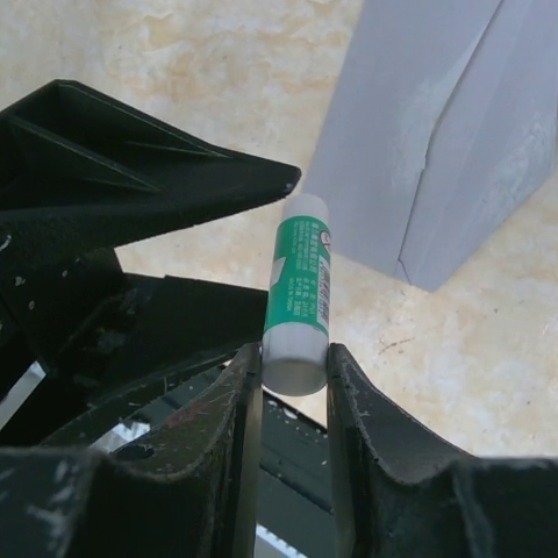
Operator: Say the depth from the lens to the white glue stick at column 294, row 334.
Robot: 139 millimeters.
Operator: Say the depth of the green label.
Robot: 160 millimeters.
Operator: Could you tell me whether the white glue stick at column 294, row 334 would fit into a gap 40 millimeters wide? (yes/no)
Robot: Yes.
